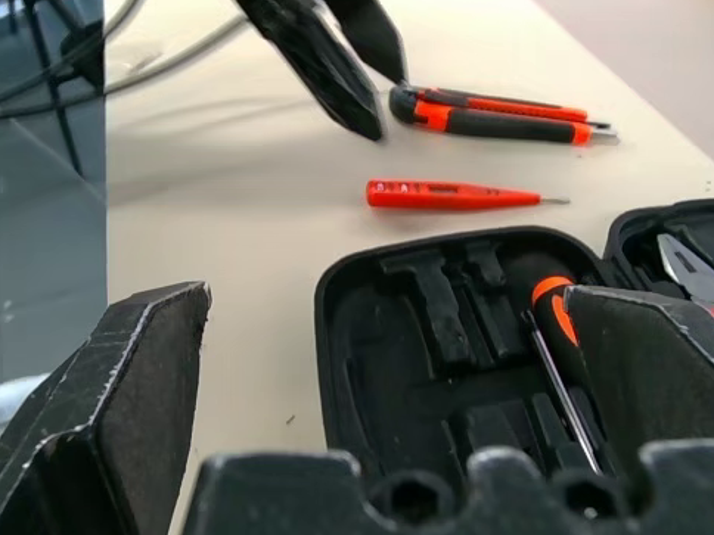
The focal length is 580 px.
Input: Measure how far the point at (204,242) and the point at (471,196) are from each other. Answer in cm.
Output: About 15.7 centimeters.
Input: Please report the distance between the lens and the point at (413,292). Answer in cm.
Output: About 28.3 centimeters.
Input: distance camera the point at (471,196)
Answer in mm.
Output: About 348 millimeters.
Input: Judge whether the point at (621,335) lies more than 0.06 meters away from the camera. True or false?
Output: True.
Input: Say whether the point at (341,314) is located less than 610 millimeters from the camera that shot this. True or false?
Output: True.
